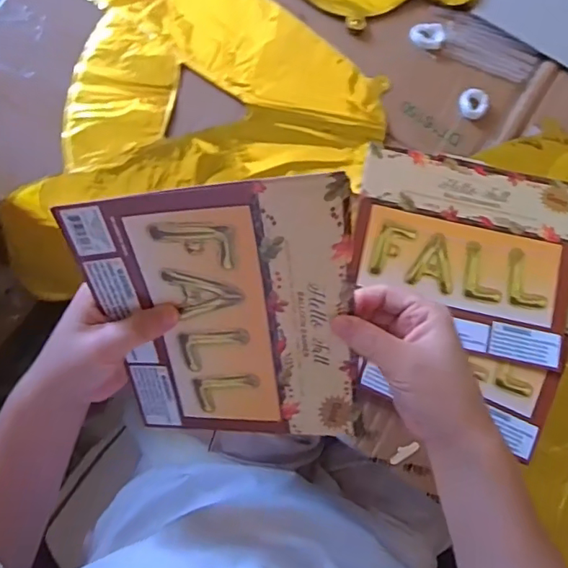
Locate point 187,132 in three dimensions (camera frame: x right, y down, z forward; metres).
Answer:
(-0.088, -0.139, 0.484)

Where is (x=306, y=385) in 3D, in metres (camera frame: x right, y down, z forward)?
(0.016, 0.071, 0.364)

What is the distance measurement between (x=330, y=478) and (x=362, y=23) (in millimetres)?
496

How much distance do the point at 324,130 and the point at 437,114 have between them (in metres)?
0.109

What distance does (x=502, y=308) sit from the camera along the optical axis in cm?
45.8

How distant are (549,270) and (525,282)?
0.024 m

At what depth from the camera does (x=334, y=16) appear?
50.9cm

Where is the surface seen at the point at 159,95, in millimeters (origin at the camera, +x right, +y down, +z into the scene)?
(-116, -176, 493)

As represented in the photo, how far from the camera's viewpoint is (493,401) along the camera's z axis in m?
0.449

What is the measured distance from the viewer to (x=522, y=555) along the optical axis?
0.332 metres

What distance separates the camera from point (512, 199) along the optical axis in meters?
0.469

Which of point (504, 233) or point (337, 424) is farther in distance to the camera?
point (504, 233)

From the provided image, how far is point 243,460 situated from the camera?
1.885 ft

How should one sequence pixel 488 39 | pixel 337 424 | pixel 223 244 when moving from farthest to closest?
pixel 488 39 → pixel 337 424 → pixel 223 244

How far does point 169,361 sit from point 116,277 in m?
0.077

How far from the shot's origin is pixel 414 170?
0.469 m

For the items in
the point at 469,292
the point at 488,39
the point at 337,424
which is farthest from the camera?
the point at 488,39

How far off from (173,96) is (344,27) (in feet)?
0.584

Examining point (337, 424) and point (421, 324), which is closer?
point (421, 324)

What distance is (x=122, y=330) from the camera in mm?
337

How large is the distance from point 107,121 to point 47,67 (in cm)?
7.7

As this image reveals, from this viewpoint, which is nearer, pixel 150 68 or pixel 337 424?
pixel 337 424

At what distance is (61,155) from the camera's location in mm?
485
